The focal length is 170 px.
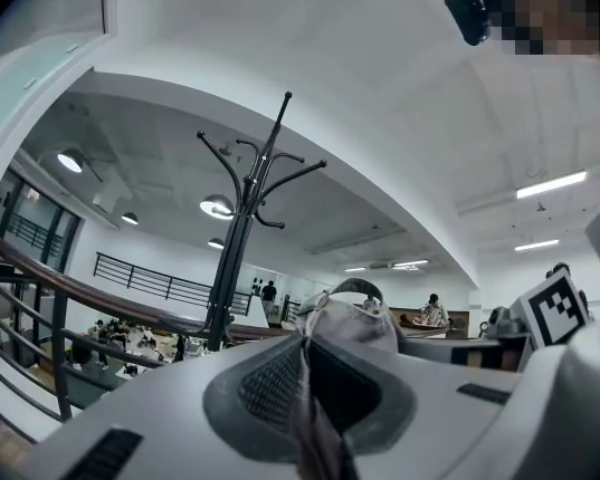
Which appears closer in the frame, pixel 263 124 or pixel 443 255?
pixel 263 124

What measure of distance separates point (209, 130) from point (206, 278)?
4832mm

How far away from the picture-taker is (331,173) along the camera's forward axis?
1.304 metres

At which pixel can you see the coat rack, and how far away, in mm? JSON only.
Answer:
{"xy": [235, 250], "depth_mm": 394}

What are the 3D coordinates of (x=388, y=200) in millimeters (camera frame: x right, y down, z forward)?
(818, -380, 1456)

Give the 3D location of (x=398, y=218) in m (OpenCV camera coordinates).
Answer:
(1.066, -0.252, 1.682)

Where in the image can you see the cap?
(353, 319)

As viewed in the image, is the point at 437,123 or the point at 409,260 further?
the point at 409,260

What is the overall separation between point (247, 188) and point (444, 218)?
124.97 inches

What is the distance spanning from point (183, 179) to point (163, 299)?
3.953 m

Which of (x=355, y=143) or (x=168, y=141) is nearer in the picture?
(x=355, y=143)

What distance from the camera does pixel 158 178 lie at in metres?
3.264

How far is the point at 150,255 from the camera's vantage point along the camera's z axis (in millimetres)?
4601

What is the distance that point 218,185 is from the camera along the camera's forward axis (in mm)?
3427

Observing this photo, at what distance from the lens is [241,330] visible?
2.181ft

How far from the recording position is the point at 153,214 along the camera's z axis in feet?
14.563

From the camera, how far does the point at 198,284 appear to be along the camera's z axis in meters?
5.165

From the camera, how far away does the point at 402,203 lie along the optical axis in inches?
59.80

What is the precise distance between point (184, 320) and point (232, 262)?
0.458m
